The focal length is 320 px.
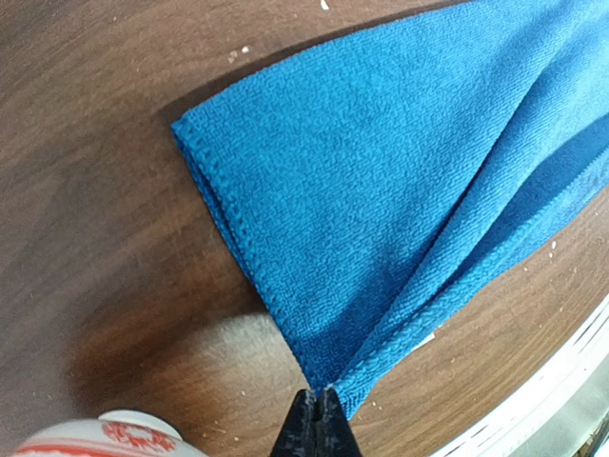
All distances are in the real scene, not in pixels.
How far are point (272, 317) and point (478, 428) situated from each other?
222mm

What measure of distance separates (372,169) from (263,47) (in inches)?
2.28

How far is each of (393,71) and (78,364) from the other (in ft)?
0.57

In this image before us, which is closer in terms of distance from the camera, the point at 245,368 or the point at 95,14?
the point at 95,14

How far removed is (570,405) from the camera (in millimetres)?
284

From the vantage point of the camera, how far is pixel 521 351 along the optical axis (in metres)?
0.19

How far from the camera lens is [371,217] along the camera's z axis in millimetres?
113

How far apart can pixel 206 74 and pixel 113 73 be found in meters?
0.03

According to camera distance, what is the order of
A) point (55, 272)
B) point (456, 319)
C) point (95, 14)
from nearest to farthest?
point (95, 14) → point (55, 272) → point (456, 319)

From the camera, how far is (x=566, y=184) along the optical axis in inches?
5.33

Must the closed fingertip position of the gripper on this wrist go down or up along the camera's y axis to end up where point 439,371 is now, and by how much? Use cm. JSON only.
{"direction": "down", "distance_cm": 2.5}

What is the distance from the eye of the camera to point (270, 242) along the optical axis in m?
0.11

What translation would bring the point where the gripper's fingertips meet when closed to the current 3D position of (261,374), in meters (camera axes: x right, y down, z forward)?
(-0.024, 0.007, 0.037)

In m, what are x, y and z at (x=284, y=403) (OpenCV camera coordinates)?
(-0.014, 0.079, 0.139)

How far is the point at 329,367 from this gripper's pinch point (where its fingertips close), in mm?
16

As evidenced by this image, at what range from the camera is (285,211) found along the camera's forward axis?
108 mm

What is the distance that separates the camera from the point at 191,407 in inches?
4.95

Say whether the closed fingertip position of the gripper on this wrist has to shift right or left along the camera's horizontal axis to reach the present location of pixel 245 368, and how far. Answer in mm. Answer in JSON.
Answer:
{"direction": "left", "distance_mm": 30}

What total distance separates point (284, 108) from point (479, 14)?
0.10 meters

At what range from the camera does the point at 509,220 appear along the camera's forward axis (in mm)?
129

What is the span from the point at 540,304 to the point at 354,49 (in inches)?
7.91

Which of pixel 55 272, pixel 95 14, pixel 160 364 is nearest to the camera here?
pixel 95 14

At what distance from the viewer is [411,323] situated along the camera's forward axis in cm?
11.2

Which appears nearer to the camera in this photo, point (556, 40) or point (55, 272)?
point (55, 272)

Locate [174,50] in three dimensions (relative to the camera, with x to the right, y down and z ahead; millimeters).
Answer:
(-45, -62, 87)

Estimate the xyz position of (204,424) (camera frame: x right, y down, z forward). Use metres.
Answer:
(-0.052, 0.089, 0.130)

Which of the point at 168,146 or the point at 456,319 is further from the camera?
the point at 456,319
